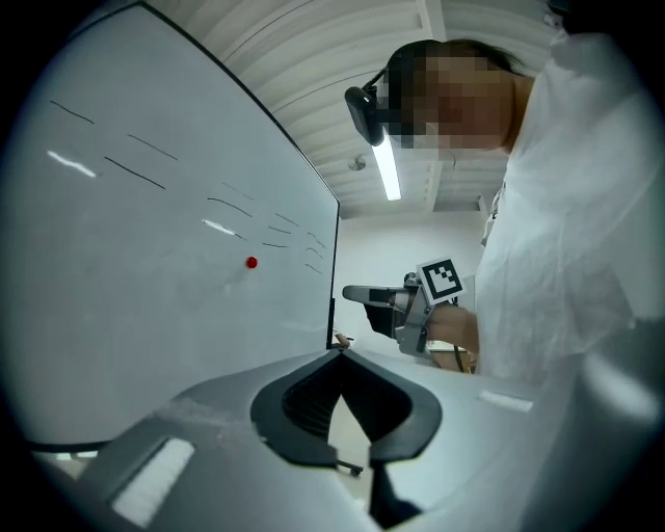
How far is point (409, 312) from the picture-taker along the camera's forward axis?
0.207 meters

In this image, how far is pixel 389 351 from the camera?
215.7 cm

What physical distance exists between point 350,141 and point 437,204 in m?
2.033

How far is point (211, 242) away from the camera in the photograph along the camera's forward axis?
278mm

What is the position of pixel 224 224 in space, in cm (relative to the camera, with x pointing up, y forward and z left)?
(9.3, 30.5, 24.5)

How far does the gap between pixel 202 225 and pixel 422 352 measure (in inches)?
18.12

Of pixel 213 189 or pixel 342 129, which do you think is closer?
pixel 213 189

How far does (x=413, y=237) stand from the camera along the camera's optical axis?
2.580m

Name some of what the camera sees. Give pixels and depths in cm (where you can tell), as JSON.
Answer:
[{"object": "board", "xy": [125, 313]}, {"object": "magnet", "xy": [250, 262], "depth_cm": 37.1}]

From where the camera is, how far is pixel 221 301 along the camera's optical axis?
29.7 cm

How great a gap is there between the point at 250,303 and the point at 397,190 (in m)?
2.070

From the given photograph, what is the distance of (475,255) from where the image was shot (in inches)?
81.14

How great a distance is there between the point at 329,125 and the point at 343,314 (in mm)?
2665

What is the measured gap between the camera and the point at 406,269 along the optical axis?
2487 millimetres

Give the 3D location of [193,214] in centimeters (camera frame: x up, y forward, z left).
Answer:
(10.2, 23.9, 27.5)

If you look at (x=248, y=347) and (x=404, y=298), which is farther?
(x=248, y=347)

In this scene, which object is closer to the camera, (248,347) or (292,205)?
(248,347)

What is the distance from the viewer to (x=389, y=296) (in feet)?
0.760
